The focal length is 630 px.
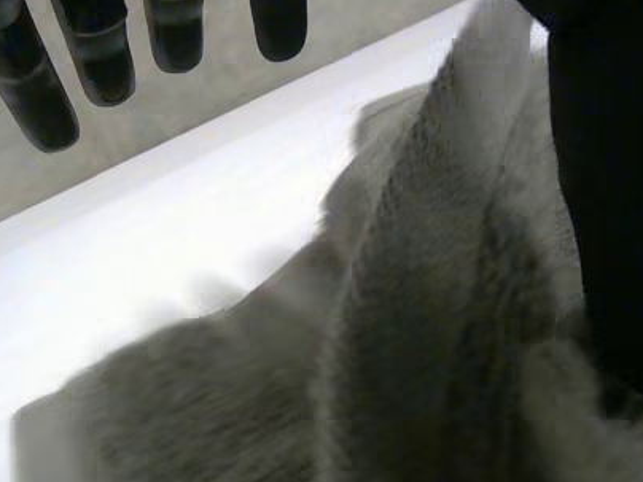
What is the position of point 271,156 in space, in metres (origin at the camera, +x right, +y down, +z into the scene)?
(-0.035, -0.057, 0.433)

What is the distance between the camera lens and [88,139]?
2.026ft

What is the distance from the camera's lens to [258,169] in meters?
0.414

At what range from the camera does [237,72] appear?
679 mm

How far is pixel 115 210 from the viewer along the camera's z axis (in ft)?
1.489

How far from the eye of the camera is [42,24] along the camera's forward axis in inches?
22.72

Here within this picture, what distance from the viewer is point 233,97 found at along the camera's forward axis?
0.680 metres

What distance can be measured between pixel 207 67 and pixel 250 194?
13.15 inches

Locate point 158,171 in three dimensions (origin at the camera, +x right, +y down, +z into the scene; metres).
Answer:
(-0.138, -0.058, 0.529)

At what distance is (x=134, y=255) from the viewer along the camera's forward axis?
0.348 meters

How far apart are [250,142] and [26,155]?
244 millimetres

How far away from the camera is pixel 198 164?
491mm

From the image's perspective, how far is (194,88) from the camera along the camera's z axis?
66.0 cm

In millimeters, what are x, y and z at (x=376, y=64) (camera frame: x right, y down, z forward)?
(54, -175, 645)
